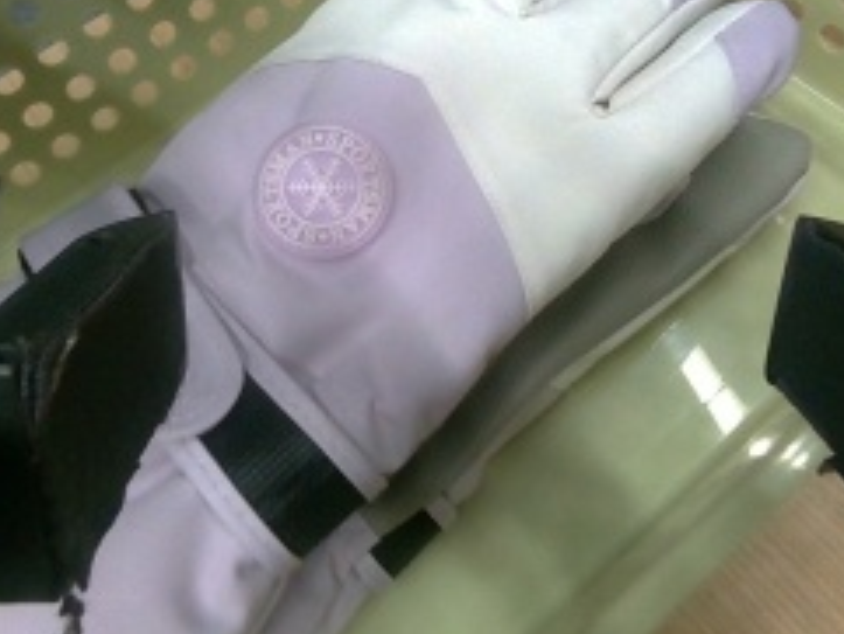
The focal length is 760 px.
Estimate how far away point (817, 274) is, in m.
0.08
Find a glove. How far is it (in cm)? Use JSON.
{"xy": [499, 99], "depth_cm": 16.8}
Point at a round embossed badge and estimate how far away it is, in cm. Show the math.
Location: (323, 176)
Opposite edges: (260, 192), (390, 192)
Size in the image = 390 - 260 = 130 px
Actual size ≈ 2.8 cm
Depth = focal length × actual size / size in the image = 760 × 2.8 / 130 = 16.4 cm
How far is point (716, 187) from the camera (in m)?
0.20
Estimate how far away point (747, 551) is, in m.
0.18
